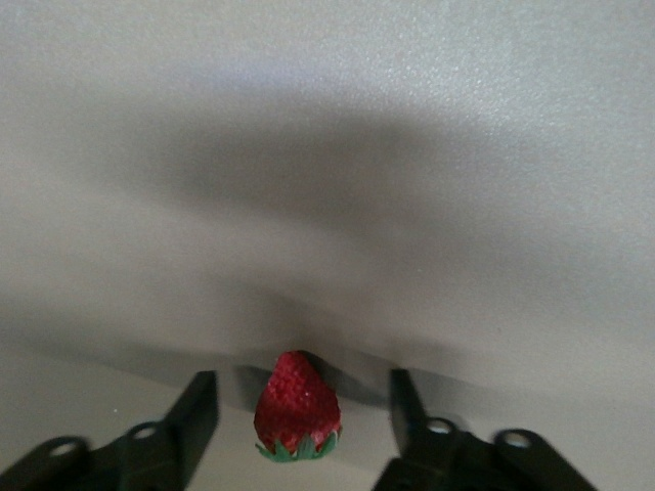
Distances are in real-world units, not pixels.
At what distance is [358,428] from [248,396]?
0.153 feet

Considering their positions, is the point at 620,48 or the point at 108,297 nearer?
the point at 620,48

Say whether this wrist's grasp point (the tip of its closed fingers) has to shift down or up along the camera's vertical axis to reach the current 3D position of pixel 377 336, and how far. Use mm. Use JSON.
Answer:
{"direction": "up", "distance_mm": 27}

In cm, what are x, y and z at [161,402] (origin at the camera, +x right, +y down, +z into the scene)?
(-7.2, 6.7, 16.8)

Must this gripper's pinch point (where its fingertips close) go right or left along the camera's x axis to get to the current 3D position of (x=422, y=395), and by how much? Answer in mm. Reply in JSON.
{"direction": "right", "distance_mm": 46}

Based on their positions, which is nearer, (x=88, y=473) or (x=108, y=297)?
(x=88, y=473)

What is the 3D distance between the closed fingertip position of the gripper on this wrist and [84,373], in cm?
9.5

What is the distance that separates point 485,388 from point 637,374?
0.051 m

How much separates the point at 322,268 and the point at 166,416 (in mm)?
69

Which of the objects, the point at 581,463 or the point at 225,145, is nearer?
the point at 225,145

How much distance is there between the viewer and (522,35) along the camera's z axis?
110mm

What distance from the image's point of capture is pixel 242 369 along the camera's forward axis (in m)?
0.158

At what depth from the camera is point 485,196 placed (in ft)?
0.412

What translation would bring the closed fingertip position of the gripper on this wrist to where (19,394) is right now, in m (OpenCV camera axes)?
(-0.129, 0.007, 0.014)

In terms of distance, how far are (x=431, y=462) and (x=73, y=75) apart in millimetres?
159

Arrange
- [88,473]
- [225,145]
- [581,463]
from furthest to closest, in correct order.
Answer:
[581,463] → [225,145] → [88,473]

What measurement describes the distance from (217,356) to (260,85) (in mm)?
103

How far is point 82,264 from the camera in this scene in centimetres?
15.2

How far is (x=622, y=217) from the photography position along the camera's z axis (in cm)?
12.2

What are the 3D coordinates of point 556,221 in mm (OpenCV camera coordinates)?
(72, -8, 125)

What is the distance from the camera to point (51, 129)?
0.136 metres

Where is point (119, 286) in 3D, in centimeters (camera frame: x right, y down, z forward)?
(-8.2, 1.5, 15.3)

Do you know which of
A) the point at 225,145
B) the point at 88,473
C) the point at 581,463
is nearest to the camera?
the point at 88,473

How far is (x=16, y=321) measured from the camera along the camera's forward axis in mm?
164

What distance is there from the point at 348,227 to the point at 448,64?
0.191ft

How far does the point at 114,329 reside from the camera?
0.160m

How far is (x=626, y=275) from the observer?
0.127 meters
